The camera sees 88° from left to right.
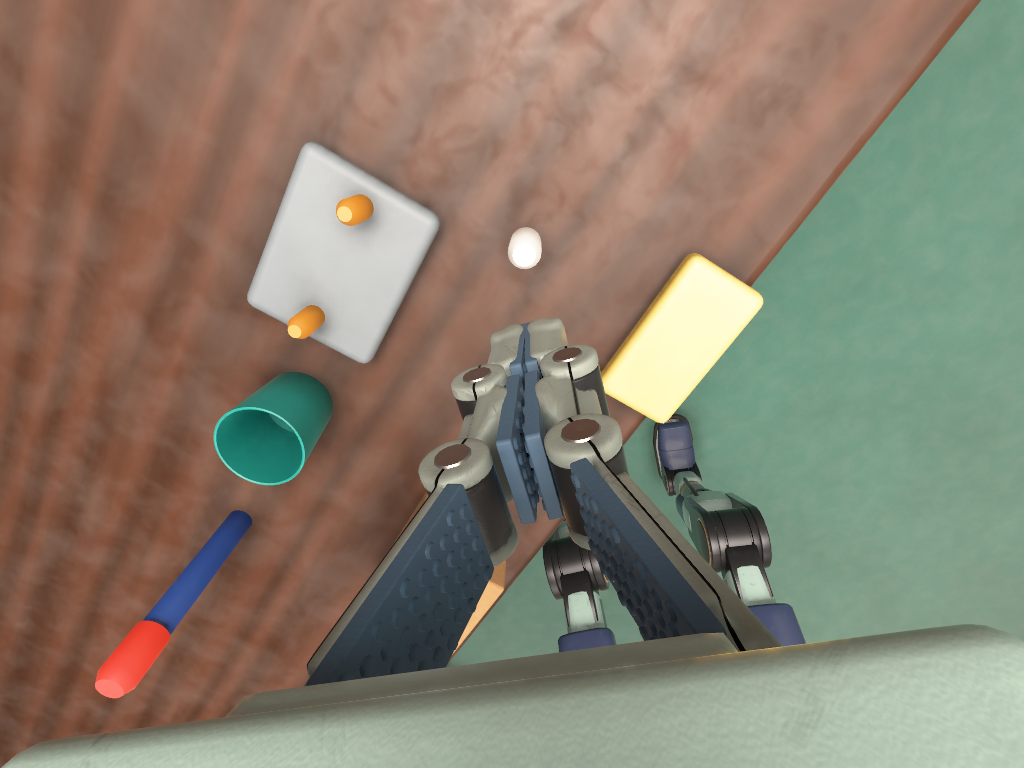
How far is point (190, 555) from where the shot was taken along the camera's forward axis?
563mm

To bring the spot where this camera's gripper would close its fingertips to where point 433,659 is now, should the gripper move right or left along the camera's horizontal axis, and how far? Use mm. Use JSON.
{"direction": "left", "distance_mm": 21}

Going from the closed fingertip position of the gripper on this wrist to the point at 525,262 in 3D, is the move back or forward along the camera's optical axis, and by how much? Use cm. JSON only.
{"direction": "forward", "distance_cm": 20.1}

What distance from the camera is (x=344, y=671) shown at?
0.245 feet

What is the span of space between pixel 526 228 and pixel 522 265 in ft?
0.144

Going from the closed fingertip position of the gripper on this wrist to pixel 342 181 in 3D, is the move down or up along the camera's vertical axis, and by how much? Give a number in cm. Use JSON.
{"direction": "up", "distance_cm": 14.2}

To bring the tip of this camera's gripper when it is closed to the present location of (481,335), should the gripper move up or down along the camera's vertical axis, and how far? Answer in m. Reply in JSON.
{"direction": "up", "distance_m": 0.038}

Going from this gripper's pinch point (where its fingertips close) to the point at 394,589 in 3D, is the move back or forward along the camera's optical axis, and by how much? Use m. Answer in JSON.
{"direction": "back", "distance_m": 0.085}

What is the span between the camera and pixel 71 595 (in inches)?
23.53

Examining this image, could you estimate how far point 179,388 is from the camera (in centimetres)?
47.8

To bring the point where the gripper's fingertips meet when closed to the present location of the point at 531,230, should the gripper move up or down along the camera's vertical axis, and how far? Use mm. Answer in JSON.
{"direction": "up", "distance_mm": 112}

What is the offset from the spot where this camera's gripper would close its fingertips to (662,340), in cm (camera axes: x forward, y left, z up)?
(24.5, -11.0, 3.1)

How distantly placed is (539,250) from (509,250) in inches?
0.83

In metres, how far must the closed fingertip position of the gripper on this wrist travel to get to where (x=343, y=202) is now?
0.249

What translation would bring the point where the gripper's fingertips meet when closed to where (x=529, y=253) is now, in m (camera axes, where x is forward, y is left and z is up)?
(0.198, -0.005, 0.088)

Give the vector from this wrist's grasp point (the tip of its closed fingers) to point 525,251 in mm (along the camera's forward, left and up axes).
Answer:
(198, -2, 89)

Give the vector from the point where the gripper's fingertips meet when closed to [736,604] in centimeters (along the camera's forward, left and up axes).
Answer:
(-9.6, -2.4, -3.3)

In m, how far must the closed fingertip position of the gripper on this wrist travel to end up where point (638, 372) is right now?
0.274

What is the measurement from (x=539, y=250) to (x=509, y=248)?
0.83 inches

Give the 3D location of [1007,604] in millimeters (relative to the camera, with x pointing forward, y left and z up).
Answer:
(1498, -1394, -620)
